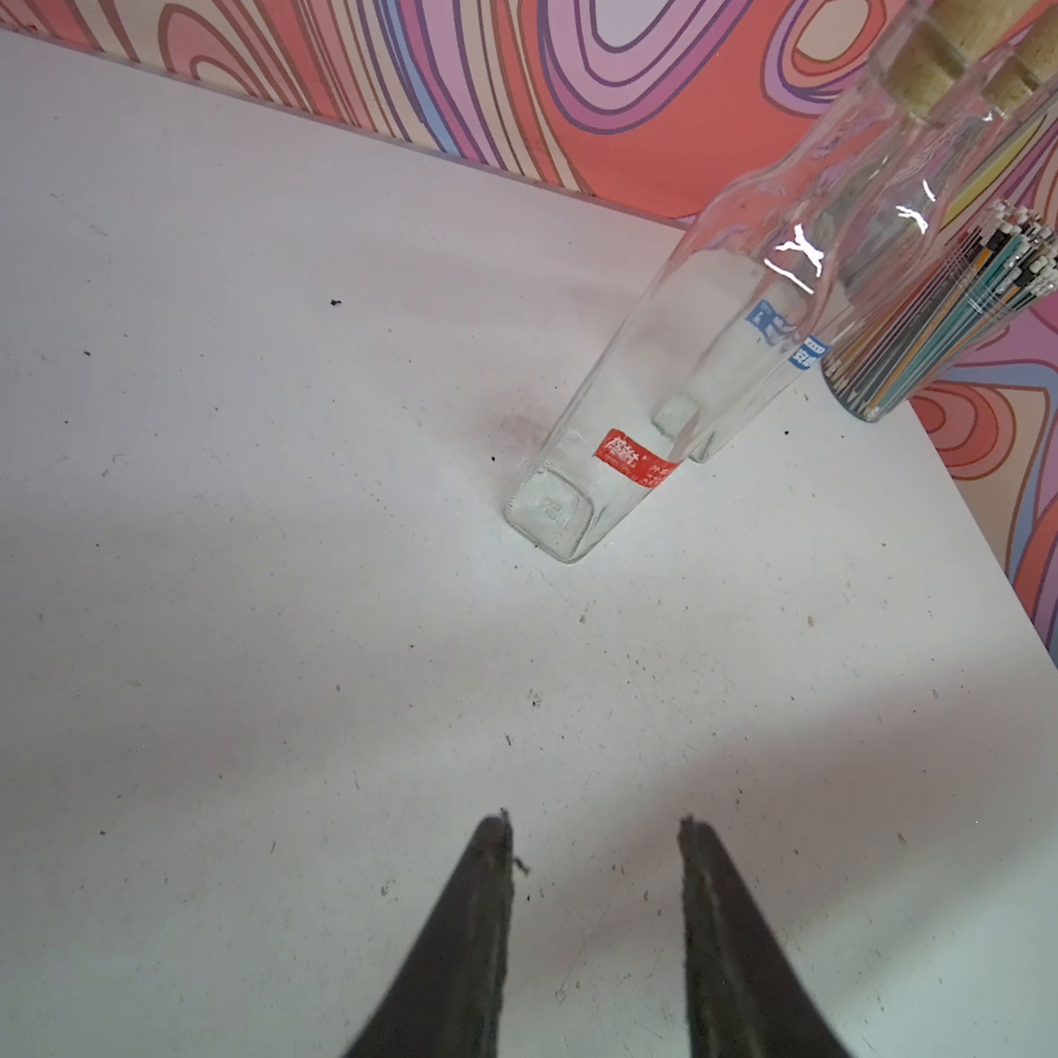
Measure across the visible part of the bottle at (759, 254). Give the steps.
Real size: about 5.1 cm
Edge pixels: (700, 214), (824, 300)
Apparent size = sqrt((824 - 700)^2 + (300 - 214)^2) = 151 px
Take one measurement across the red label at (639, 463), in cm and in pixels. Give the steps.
Real size: about 3.2 cm
Edge pixels: (602, 442), (665, 478)
Apparent size = sqrt((665 - 602)^2 + (478 - 442)^2) = 73 px
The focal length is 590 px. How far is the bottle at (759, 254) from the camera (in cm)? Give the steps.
Depth = focal length * real size / apparent size = 590 * 5.1 / 151 = 19.9 cm
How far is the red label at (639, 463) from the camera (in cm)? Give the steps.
Depth = focal length * real size / apparent size = 590 * 3.2 / 73 = 25.9 cm
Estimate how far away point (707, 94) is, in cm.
52.4
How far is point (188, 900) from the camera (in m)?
0.202
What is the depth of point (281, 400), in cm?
30.2
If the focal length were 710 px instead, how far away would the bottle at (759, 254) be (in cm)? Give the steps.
Depth = focal length * real size / apparent size = 710 * 5.1 / 151 = 24.0 cm
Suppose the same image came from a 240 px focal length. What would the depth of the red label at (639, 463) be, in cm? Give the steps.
Depth = focal length * real size / apparent size = 240 * 3.2 / 73 = 10.5 cm
